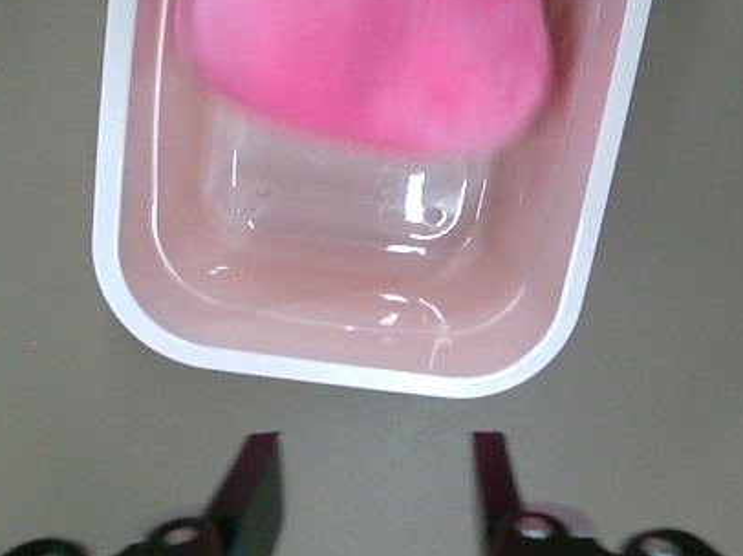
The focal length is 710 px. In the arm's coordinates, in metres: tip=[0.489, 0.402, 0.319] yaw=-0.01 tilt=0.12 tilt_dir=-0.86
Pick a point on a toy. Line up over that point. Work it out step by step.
Toy: at (363, 0)
Going straight down, the gripper lands at: (362, 209)
Gap right in the image ≈ 0.002 m
Gap up in the image ≈ 0.119 m
Image right, in the arm's axes = (cos(yaw), sin(yaw)) = (cos(-0.01), sin(-0.01)) = (1.000, -0.010)
Image up, in the arm's axes = (-sin(yaw), cos(yaw)) = (0.010, 1.000)
Move = gap right · image right + gap up · image up = 0.002 · (1.000, -0.010) + 0.119 · (0.010, 1.000) = (0.003, 0.119) m
New position = tip + move = (0.489, 0.402) + (0.003, 0.119) = (0.492, 0.521) m
Length of the move = √(0.003² + 0.119²) = 0.119 m
Lined up to begin with (within 0.02 m)? 0.119 ≥ 0.02, so no
